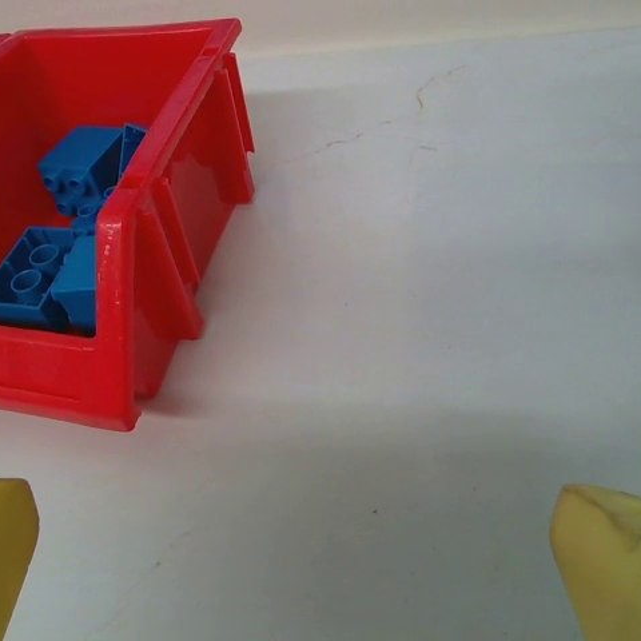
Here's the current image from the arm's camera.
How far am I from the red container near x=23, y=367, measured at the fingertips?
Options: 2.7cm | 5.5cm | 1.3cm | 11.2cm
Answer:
11.2cm
